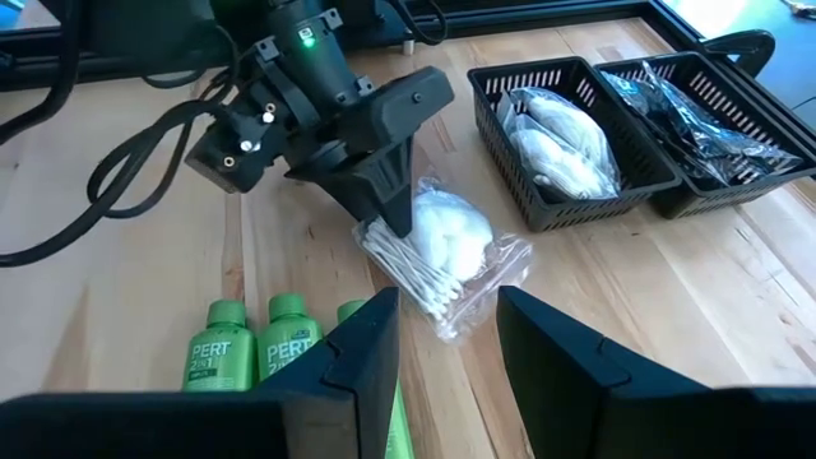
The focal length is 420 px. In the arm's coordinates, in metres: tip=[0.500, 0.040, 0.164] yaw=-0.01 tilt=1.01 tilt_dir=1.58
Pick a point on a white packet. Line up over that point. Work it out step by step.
White packet: pixel (457, 259)
Going straight down, the gripper lands at: (440, 433)
Offset right in the image ≈ 0.015 m
Offset up in the image ≈ 0.109 m
Image right, in the arm's axes = (cos(yaw), sin(yaw)) = (cos(-0.01), sin(-0.01)) = (1.000, -0.010)
Image up, in the arm's axes = (-sin(yaw), cos(yaw)) = (0.010, 1.000)
Move = offset right * image right + offset up * image up = 0.015 * (1.000, -0.010) + 0.109 * (0.010, 1.000) = (0.016, 0.109) m
Target = tip + move = (0.500, 0.040) + (0.016, 0.109) = (0.516, 0.149) m
Distance to move = sqrt(0.016^2 + 0.109^2) = 0.110 m
Lined up to begin with (within 0.02 m)? 0.110 >= 0.02, so no
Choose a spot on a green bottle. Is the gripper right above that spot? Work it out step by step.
Green bottle: pixel (219, 370)
Going straight down, the gripper lands at: (440, 433)
Offset right in the image ≈ -0.123 m
Offset up in the image ≈ 0.025 m
Image right, in the arm's axes = (cos(yaw), sin(yaw)) = (cos(-0.01), sin(-0.01)) = (1.000, -0.010)
Image up, in the arm's axes = (-sin(yaw), cos(yaw)) = (0.010, 1.000)
Move = offset right * image right + offset up * image up = -0.123 * (1.000, -0.010) + 0.025 * (0.010, 1.000) = (-0.123, 0.026) m
Target = tip + move = (0.500, 0.040) + (-0.123, 0.026) = (0.377, 0.066) m
Distance to move = sqrt((-0.123)^2 + 0.026^2) = 0.126 m
Lined up (within 0.02 m)? 0.126 >= 0.02, so no
